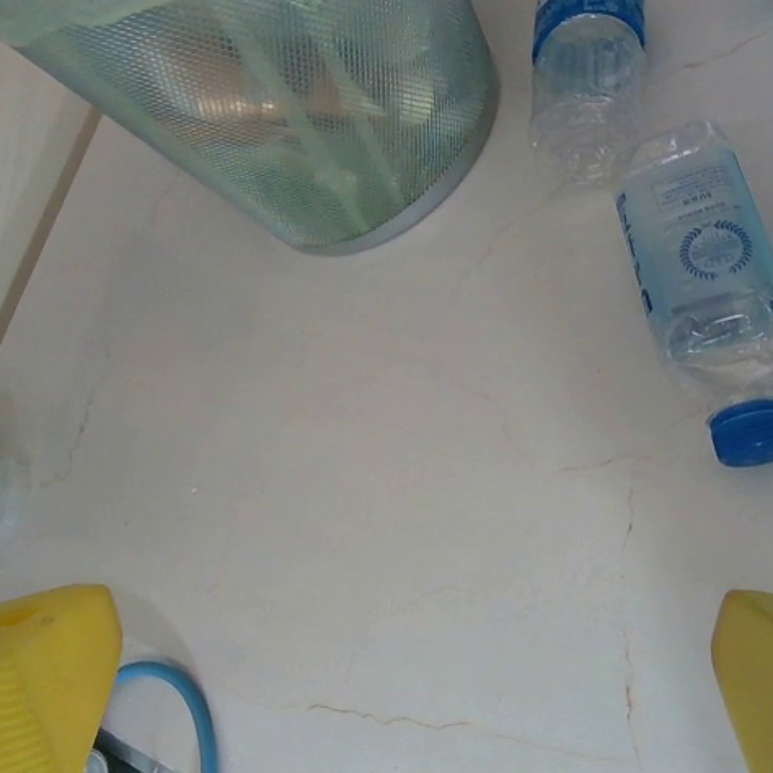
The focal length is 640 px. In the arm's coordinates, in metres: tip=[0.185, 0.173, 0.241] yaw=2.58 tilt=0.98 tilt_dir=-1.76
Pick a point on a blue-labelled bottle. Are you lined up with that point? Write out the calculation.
Blue-labelled bottle: at (713, 292)
Spot straight below the gripper: (662, 659)
Offset right in the image ≈ 0.049 m
Offset up in the image ≈ 0.142 m
Image right, in the arm's axes = (cos(yaw), sin(yaw)) = (cos(2.58), sin(2.58)) = (-0.846, 0.533)
Image up, in the arm's axes = (-sin(yaw), cos(yaw)) = (-0.533, -0.846)
Move = offset right × image right + offset up × image up = 0.049 × (-0.846, 0.533) + 0.142 × (-0.533, -0.846) = (-0.117, -0.094) m
New position = tip + move = (0.185, 0.173) + (-0.117, -0.094) = (0.068, 0.079) m
Length of the move = √((-0.117)² + (-0.094)²) = 0.150 m
Lined up (within 0.02 m)? 0.150 ≥ 0.02, so no
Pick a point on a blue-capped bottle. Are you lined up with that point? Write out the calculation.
Blue-capped bottle: at (591, 61)
Spot straight below the gripper: (662, 659)
Offset right in the image ≈ 0.013 m (as if seen from straight overhead; perspective puts the point's pixel left of the landing spot)
Offset up in the image ≈ 0.313 m
Image right, in the arm's axes = (cos(yaw), sin(yaw)) = (cos(2.58), sin(2.58)) = (-0.846, 0.533)
Image up, in the arm's axes = (-sin(yaw), cos(yaw)) = (-0.533, -0.846)
Move = offset right × image right + offset up × image up = 0.013 × (-0.846, 0.533) + 0.313 × (-0.533, -0.846) = (-0.178, -0.258) m
New position = tip + move = (0.185, 0.173) + (-0.178, -0.258) = (0.007, -0.085) m
Length of the move = √((-0.178)² + (-0.258)²) = 0.313 m
Lined up (within 0.02 m)? 0.313 ≥ 0.02, so no
